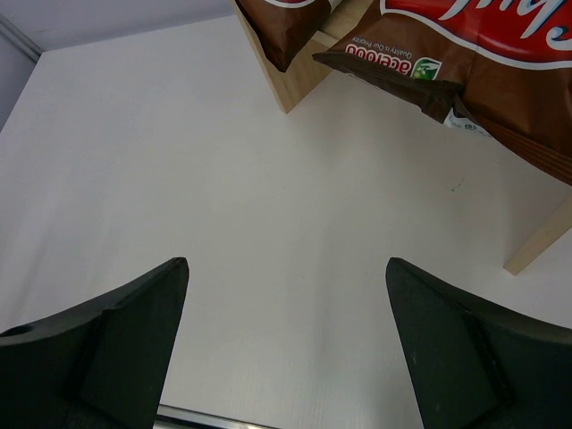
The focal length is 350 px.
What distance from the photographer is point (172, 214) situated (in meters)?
0.542

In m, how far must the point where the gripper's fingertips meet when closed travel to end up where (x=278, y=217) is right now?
0.337

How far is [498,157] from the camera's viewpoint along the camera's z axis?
431mm

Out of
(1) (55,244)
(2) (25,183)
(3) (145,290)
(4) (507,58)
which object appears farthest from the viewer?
(2) (25,183)

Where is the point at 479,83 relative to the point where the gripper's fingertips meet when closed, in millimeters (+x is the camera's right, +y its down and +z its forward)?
(109, -96, 47)

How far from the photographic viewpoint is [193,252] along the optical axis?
1.650ft

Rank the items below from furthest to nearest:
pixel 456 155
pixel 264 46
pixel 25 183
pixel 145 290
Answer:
pixel 25 183 > pixel 456 155 > pixel 264 46 > pixel 145 290

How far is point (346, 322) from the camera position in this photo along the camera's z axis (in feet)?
1.335

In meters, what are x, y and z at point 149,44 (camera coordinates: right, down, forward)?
(-0.300, -0.373, 0.743)

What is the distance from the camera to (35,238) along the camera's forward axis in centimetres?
60.9

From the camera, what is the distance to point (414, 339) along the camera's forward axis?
0.386ft

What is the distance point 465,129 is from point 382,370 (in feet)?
0.893

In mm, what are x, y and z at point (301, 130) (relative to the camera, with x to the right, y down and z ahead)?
(18, -135, 534)

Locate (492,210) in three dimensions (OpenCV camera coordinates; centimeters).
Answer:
(23.9, -0.9, 40.8)

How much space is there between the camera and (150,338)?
11.0 centimetres

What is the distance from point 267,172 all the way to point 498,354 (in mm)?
468

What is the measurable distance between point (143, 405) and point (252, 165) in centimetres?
45.1

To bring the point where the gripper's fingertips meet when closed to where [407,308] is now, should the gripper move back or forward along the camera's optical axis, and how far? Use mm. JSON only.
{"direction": "back", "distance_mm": 25}

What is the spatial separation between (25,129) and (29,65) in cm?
23.8

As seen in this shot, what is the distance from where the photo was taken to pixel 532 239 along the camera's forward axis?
29.1 centimetres

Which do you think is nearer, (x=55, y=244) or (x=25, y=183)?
(x=55, y=244)

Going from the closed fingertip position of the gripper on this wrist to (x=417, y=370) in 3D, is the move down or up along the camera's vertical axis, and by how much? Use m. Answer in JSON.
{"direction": "down", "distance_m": 0.031}

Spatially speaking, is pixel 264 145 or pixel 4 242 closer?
pixel 264 145

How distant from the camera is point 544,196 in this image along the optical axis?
0.398 meters

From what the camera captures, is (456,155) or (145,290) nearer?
(145,290)

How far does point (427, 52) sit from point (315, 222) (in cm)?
28.2

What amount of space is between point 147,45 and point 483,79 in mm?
748
